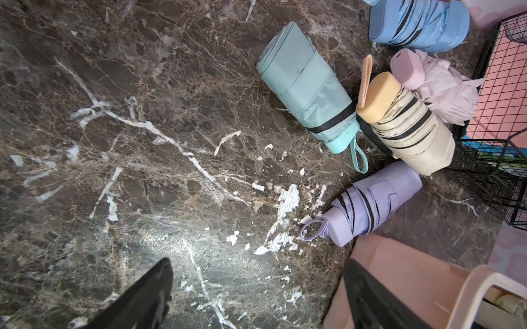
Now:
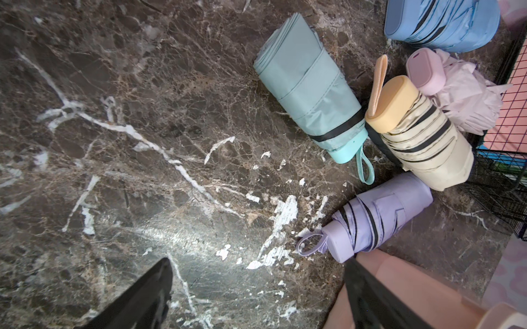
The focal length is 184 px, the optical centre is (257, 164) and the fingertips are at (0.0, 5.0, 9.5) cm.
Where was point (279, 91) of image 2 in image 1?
[279, 88]
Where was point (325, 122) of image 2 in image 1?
[320, 115]
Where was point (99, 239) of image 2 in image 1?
[121, 226]
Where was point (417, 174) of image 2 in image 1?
[406, 160]
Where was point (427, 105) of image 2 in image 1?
[409, 97]
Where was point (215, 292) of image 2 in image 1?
[225, 277]
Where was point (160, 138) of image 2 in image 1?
[175, 132]
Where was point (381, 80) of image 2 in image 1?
[368, 76]
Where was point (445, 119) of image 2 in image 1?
[426, 109]
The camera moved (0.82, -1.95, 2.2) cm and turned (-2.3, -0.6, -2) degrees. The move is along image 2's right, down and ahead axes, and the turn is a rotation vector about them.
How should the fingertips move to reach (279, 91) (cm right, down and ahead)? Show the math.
In image 1: (279, 88)
Lens distortion: small, but non-square pixels can throw off triangulation
Estimated depth ≈ 18.3 cm
Right of the camera ≈ 2.2 cm
Down from the camera ≈ -6.8 cm
Offset = (right, down, depth) - fingertips = (2.2, -6.8, 18.3) - (0.0, 5.0, 9.5) = (2.2, -11.8, 8.8) cm
Between the fingers? no
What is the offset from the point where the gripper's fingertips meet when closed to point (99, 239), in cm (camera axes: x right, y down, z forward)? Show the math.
In image 1: (121, 226)
Lens distortion: small
Corrected for the turn = (121, 226) rotated by (2.3, 0.6, 2) degrees = (124, 213)
Shift in y = 213 - 239 = -26 px
Pixels from centre = 213 - 164 = 49 px
Depth = (focal length · move down - pixels from centre · move ahead) / shift = (184 · (-1.95) - 49 · 2.2) / (-26) = (-358.8 - 107.8) / (-26) = -466.6 / (-26) = 17.9 cm
Right of the camera ≈ -15.4 cm
Down from the camera ≈ 6.9 cm
Offset = (right, down, depth) - fingertips = (-15.4, 6.9, 17.9) - (0.0, 5.0, 9.5) = (-15.4, 1.9, 8.4) cm
Between the fingers? no
